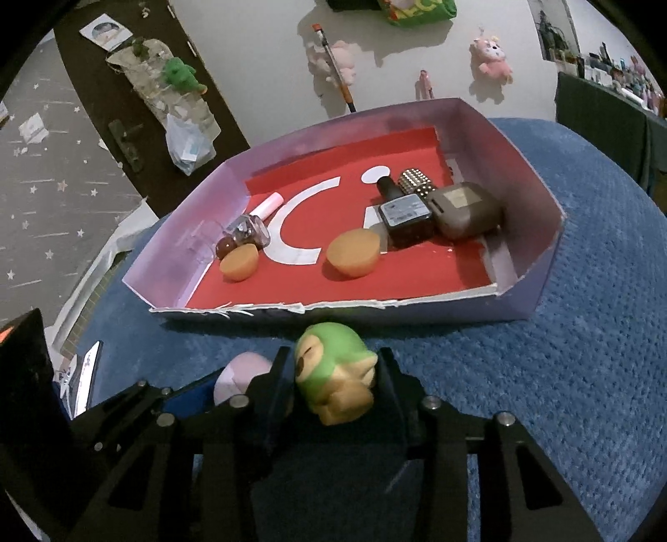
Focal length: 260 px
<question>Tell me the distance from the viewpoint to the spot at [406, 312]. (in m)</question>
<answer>The spot at [406, 312] sits about 0.112 meters away.</answer>
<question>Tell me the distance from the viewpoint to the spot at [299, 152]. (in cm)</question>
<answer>Its depth is about 28.2 centimeters.</answer>
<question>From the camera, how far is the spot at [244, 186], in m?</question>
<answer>About 0.336 meters from the camera.</answer>
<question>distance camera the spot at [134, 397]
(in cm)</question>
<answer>Approximately 11.8 centimeters.</answer>
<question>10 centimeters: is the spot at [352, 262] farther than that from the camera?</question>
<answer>Yes</answer>
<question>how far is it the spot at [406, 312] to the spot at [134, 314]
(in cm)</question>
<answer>It's about 36.1 centimeters.</answer>
